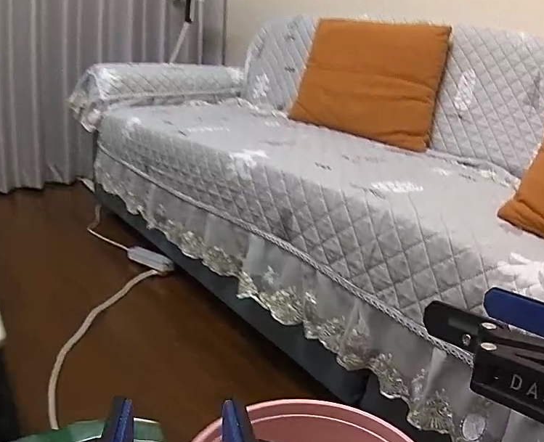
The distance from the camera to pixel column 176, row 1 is 210.8 centimetres.
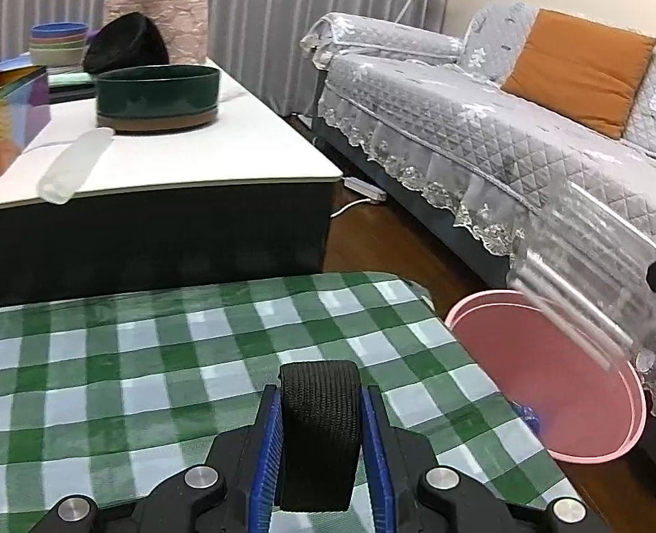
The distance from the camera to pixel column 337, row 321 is 34.7 centimetres.
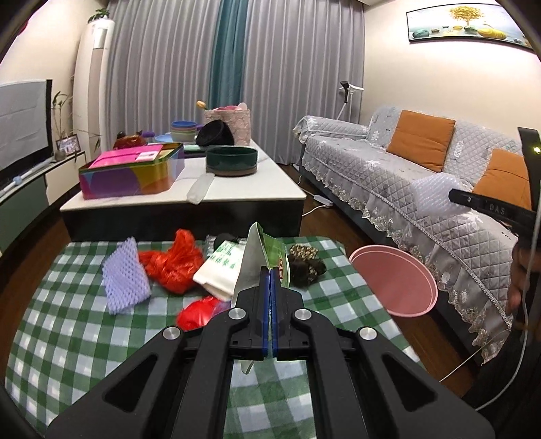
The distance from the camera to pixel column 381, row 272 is 53.9 centimetres.
